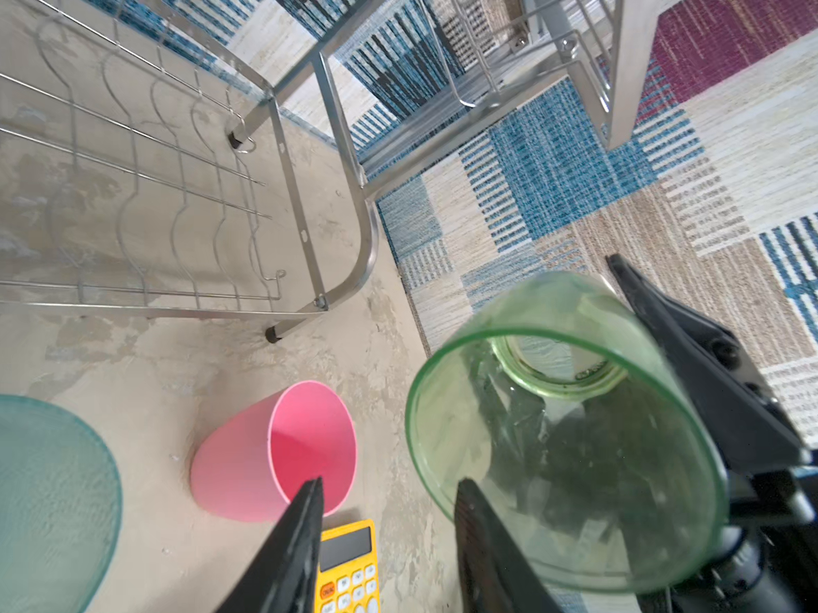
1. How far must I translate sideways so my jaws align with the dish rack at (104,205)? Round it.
Left by 22 centimetres.
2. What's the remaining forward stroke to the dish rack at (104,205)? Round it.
21 centimetres.
